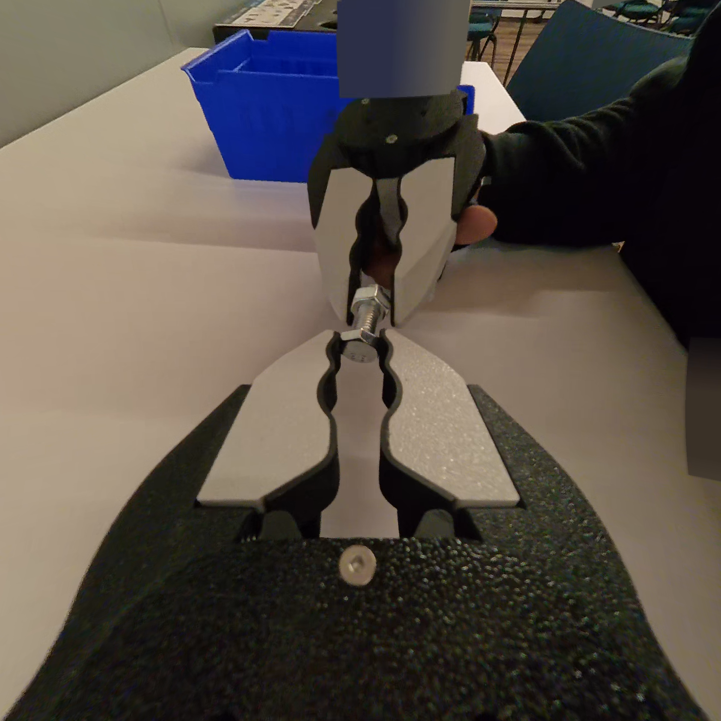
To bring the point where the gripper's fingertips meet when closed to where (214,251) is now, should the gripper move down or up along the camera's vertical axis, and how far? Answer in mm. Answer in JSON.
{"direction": "up", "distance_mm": 96}

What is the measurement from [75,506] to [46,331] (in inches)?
5.80

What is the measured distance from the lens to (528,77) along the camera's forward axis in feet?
2.271

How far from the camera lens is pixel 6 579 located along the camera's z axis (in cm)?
14.0

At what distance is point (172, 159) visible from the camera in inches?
15.92

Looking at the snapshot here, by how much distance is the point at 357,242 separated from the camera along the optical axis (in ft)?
0.489

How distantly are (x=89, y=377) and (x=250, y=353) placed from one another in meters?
0.106

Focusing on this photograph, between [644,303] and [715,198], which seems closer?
[715,198]

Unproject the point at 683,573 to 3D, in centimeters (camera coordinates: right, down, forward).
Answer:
(15.8, 10.4, 14.8)

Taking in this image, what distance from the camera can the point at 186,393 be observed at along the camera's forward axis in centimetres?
20.0

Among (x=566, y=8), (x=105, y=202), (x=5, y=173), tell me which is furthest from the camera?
(x=566, y=8)

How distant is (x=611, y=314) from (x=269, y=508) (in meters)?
0.307

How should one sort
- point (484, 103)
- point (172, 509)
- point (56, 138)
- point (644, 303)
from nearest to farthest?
1. point (172, 509)
2. point (644, 303)
3. point (56, 138)
4. point (484, 103)

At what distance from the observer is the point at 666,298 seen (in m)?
0.251

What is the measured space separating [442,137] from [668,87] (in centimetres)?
23.8

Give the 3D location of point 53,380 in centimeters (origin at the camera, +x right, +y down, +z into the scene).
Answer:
(-20.6, 1.3, 20.3)

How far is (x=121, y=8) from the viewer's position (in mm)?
575

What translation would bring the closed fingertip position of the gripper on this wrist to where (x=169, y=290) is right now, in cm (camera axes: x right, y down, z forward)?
(-16.2, -5.0, 11.3)

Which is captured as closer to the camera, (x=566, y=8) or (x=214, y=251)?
(x=214, y=251)

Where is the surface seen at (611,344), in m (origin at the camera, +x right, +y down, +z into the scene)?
(0.194, -0.012, 0.234)

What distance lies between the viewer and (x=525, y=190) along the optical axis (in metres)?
0.273

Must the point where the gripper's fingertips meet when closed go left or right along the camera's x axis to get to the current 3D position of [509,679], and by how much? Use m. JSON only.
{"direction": "right", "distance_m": 0.019}

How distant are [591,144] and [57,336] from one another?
0.457 meters

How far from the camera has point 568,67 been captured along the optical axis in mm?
607

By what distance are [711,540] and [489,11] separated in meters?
3.839

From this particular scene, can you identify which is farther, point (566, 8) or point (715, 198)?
point (566, 8)

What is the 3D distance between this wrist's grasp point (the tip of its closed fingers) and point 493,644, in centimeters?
11.5
